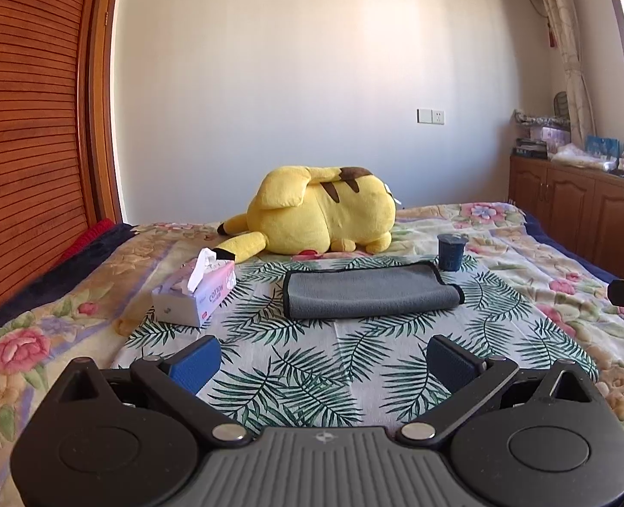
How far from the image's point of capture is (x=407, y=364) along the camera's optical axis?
35.5 cm

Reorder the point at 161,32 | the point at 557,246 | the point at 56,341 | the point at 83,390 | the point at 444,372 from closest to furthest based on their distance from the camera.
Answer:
the point at 83,390 → the point at 444,372 → the point at 56,341 → the point at 557,246 → the point at 161,32

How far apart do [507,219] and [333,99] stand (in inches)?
43.21

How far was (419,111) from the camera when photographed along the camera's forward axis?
159.8cm

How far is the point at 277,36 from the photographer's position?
1.445 metres

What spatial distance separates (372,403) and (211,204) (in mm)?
1662

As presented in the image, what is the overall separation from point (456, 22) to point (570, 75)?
74.0 cm

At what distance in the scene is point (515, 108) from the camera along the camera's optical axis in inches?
61.09

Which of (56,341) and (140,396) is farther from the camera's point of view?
(56,341)

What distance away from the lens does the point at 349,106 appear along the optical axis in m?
1.595

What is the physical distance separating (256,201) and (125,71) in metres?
1.568

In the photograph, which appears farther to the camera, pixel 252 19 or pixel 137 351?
pixel 252 19

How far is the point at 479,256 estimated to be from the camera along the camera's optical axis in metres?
0.728

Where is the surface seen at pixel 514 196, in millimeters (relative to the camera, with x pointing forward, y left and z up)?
(1675, -1249, 366)

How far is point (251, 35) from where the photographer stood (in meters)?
1.438

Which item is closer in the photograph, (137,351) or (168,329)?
(137,351)

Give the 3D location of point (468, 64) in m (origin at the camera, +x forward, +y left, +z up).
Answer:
(1.480, -0.903, 1.125)

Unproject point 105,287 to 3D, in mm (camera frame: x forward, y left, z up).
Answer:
(560, 429, -67)

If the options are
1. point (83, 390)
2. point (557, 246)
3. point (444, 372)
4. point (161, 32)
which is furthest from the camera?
point (161, 32)

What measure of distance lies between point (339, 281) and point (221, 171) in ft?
4.473

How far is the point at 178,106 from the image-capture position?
1561 millimetres

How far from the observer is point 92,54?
0.648m

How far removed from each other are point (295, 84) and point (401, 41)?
65.4 centimetres
